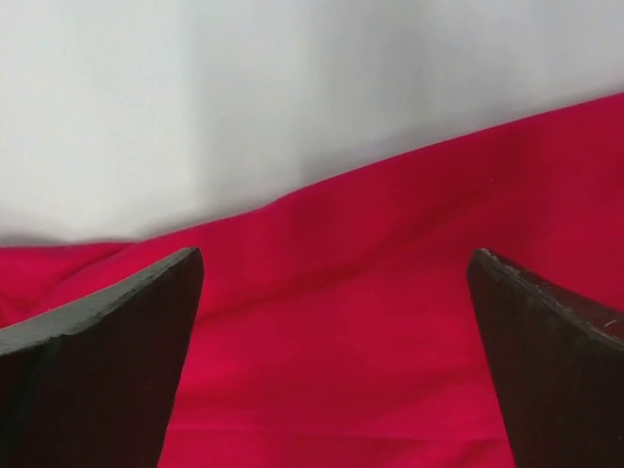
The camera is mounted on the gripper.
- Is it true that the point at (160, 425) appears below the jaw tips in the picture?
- Yes.
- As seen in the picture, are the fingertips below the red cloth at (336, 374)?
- No.
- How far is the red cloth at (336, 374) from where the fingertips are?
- 3.7 inches.
